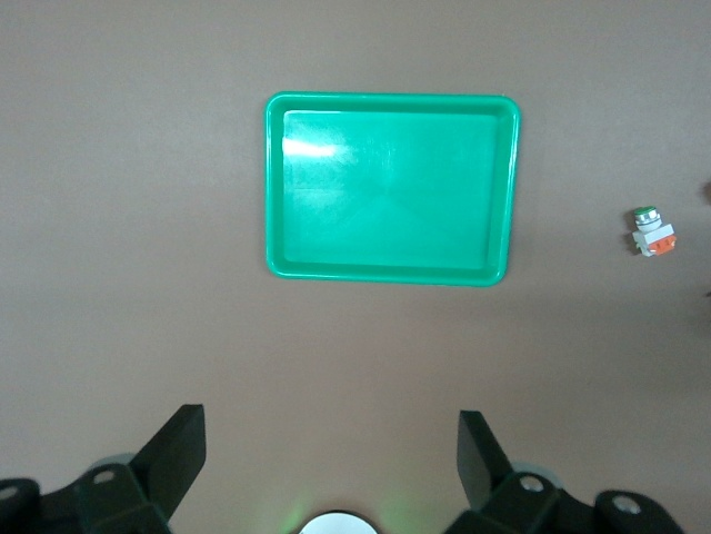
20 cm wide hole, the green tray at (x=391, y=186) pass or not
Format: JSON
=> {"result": false}
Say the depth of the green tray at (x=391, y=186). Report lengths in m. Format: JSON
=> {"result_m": 0.606}
